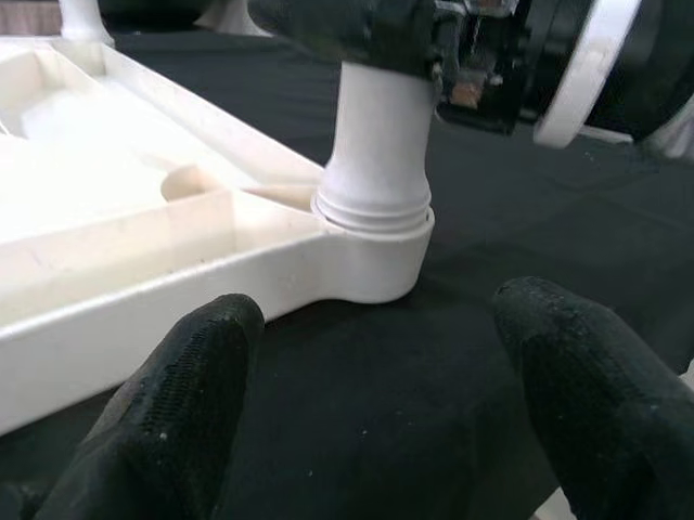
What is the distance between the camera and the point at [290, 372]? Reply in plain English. Its depth is about 0.164 meters.
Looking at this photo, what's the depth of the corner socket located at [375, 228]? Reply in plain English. 0.174 meters or so.
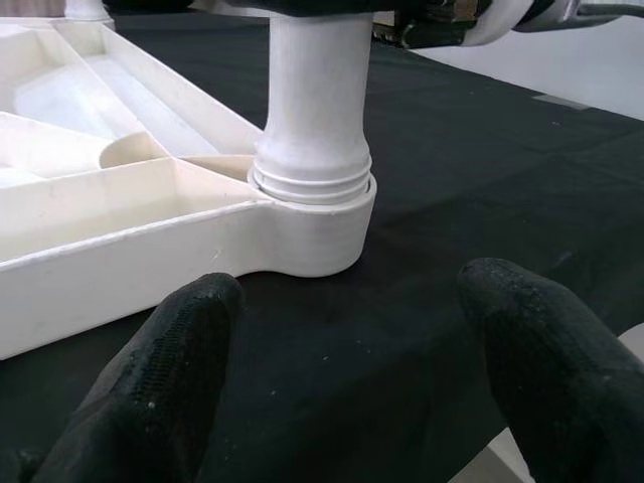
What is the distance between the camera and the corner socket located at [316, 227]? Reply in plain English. Its depth is about 0.164 meters.
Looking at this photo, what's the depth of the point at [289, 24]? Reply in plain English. 0.132 meters or so.
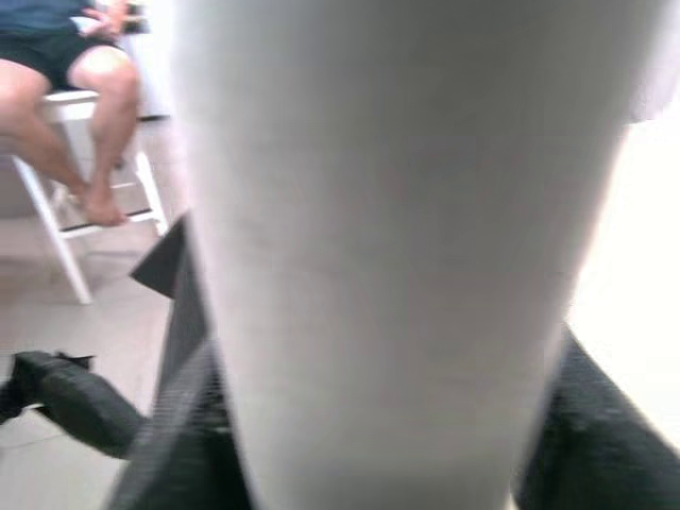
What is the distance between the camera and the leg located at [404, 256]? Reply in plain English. Its depth is about 0.052 meters.
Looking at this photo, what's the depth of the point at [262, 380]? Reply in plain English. 0.066 meters or so.
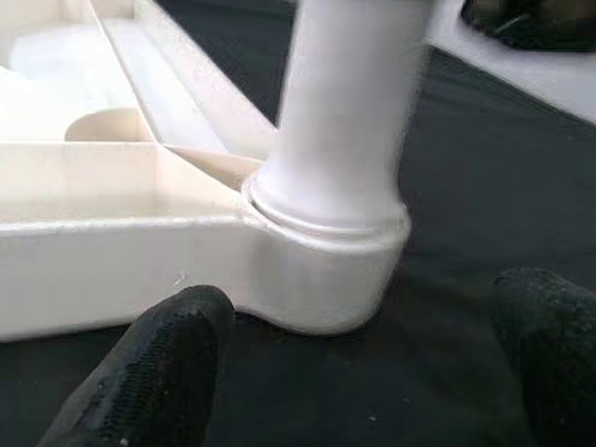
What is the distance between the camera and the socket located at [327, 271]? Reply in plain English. Its depth is about 0.150 meters.
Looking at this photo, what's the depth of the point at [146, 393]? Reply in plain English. 0.065 meters or so.
